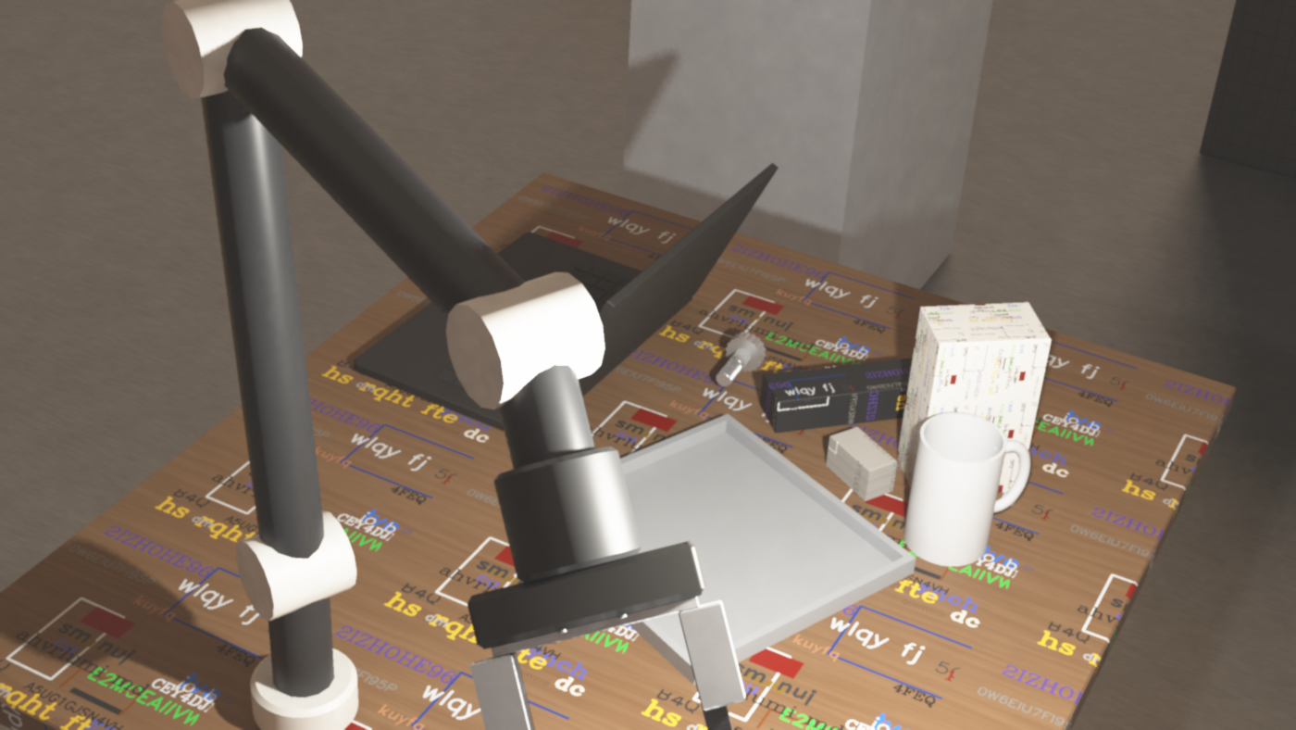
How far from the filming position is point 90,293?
3188 mm

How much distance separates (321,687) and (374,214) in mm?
477

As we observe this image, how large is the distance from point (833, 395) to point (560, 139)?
2046 mm

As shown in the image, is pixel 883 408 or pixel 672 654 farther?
pixel 883 408

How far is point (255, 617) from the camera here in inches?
60.56

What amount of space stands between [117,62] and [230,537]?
254.0 centimetres

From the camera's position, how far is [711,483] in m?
1.713

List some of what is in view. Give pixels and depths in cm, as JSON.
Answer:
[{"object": "box", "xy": [836, 395], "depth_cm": 178.0}, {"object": "bolt", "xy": [741, 357], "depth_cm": 184.4}]

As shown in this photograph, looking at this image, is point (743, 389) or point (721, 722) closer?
point (721, 722)

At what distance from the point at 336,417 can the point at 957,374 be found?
0.578m

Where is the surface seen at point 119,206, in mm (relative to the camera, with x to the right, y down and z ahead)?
(-961, -289, 3433)

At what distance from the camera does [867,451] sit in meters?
1.711

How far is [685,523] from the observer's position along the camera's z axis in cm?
166.2

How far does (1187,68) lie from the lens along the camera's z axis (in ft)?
13.692

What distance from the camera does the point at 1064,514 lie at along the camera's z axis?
1706 millimetres

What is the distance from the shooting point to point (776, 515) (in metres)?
1.679

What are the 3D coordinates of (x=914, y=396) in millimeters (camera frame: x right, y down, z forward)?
(240, 28, 1702)

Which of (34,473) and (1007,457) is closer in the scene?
(1007,457)
